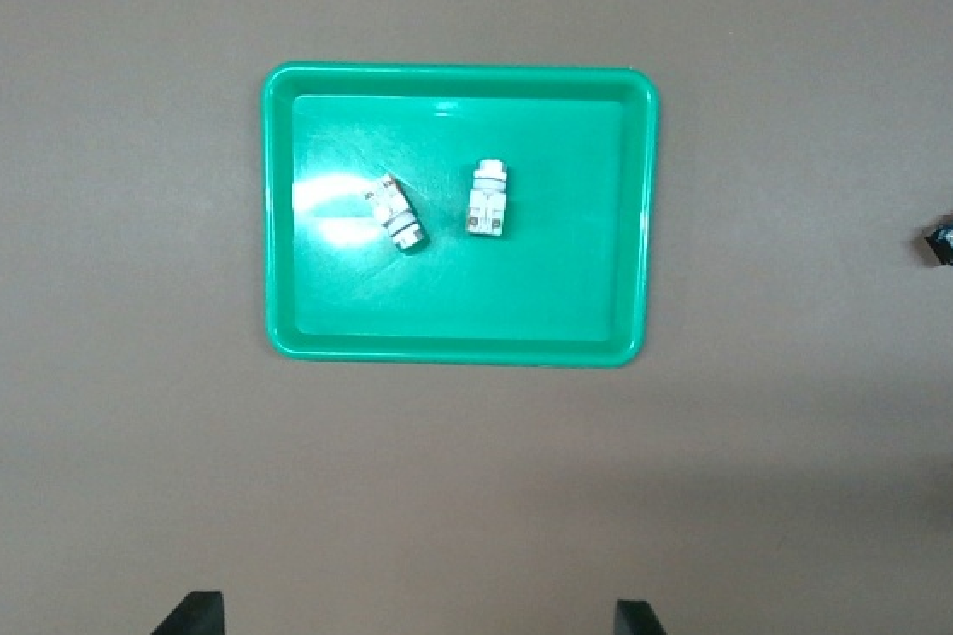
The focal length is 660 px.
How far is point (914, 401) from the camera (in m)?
0.62
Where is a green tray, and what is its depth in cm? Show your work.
Location: (549, 294)
Opposite edges: (266, 210), (649, 218)
Span in pixels = sqrt((649 - 266)**2 + (218 - 210)**2) = 383 px
Real span ~ 33.5 cm
Depth = focal length * real span / span in pixels = 660 * 33.5 / 383 = 57.7 cm
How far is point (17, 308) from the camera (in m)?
0.61
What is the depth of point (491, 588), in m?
0.66
